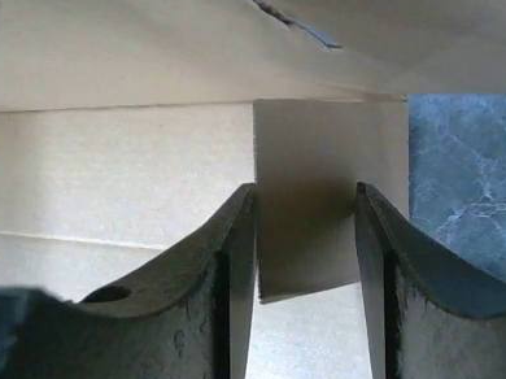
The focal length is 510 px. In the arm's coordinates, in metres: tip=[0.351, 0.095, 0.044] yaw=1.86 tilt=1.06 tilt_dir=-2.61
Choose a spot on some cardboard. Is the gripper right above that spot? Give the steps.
Cardboard: at (317, 148)
Spot straight below the gripper: (305, 197)
Error right in the picture ≈ 0.007 m
Error up in the picture ≈ 0.013 m
Picture right, in the arm's axes = (cos(yaw), sin(yaw)) = (cos(1.86), sin(1.86)) = (-0.285, 0.958)
Picture up, in the arm's axes = (-sin(yaw), cos(yaw)) = (-0.958, -0.285)
Move = error right × picture right + error up × picture up = 0.007 × (-0.285, 0.958) + 0.013 × (-0.958, -0.285) = (-0.014, 0.003) m
Target = tip + move = (0.351, 0.095) + (-0.014, 0.003) = (0.337, 0.098) m
Distance to move = √((-0.014)² + 0.003²) = 0.014 m
Lined up (within 0.02 m)? 0.014 < 0.02, so yes
